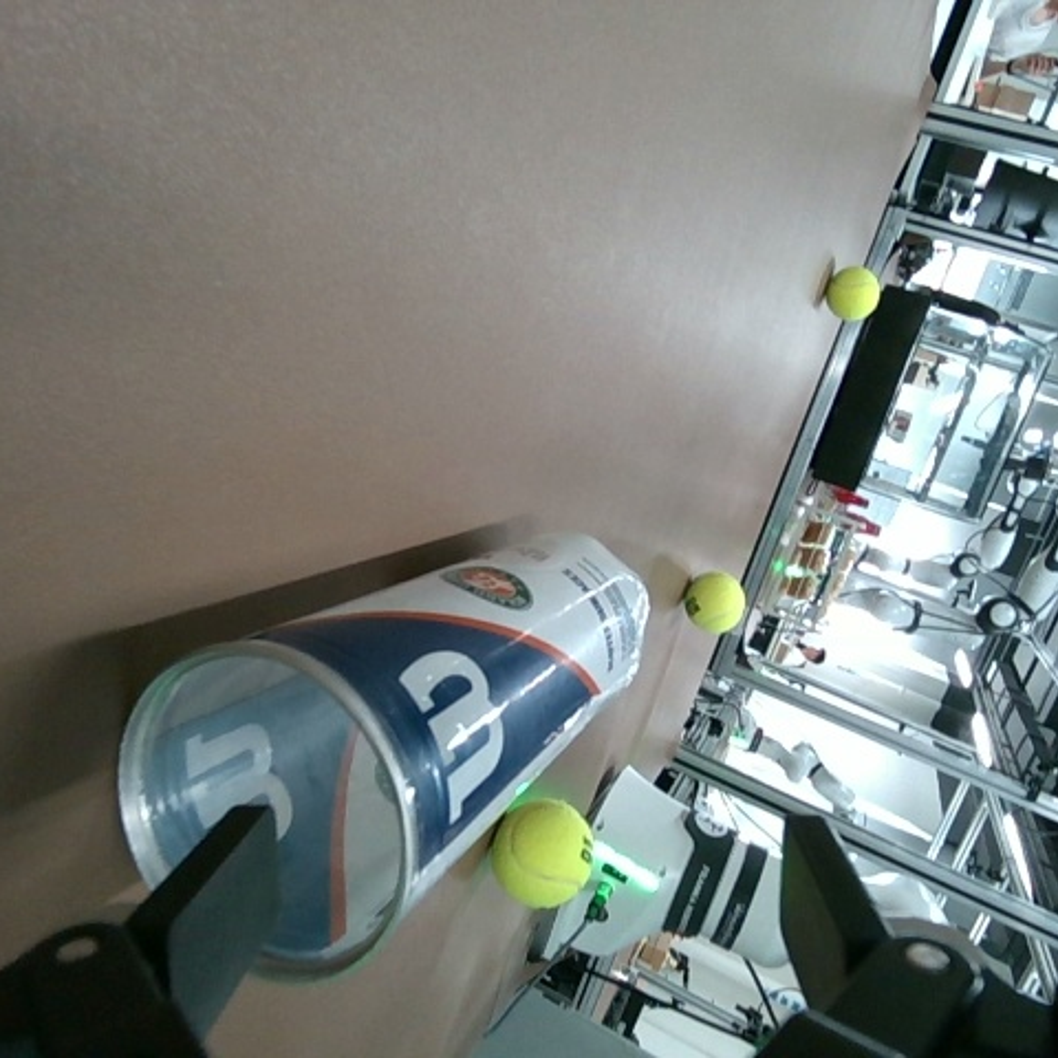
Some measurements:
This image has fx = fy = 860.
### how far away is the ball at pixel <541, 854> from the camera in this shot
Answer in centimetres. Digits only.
53.0

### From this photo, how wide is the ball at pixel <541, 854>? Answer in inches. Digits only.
2.5

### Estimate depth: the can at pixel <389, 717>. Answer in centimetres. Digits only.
18.9

